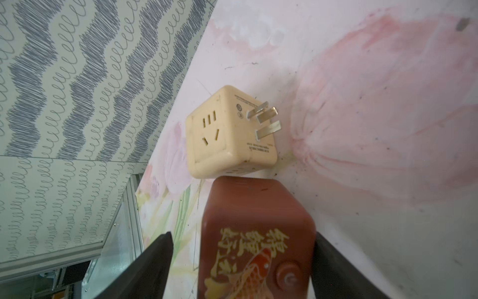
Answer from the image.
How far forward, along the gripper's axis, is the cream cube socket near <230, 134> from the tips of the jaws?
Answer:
0.041m
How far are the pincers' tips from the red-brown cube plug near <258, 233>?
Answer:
0.028m
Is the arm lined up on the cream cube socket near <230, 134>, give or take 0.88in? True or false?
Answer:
false
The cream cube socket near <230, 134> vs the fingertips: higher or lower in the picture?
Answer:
higher
